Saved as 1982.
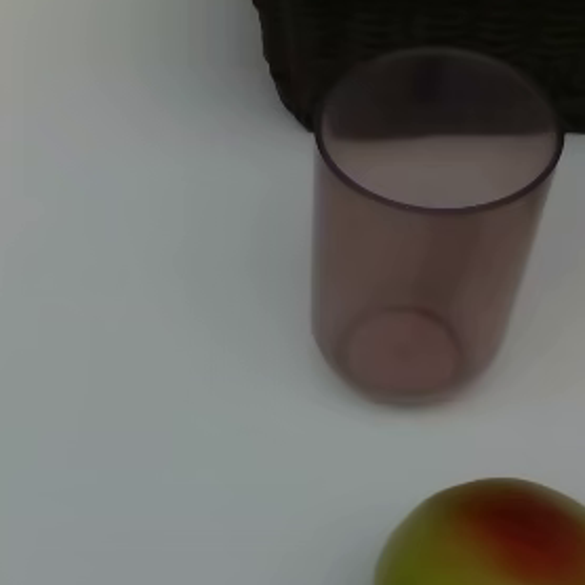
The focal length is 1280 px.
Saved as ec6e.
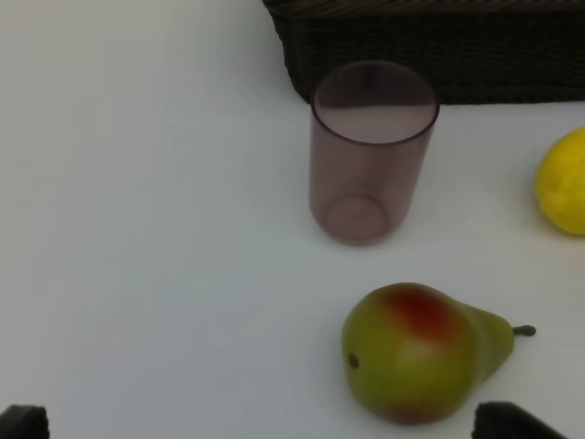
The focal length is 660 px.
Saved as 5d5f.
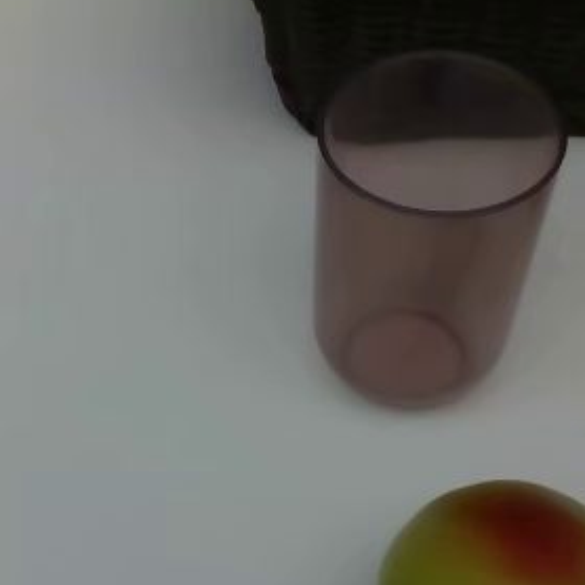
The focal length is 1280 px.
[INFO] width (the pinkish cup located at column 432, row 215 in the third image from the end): 6 cm.
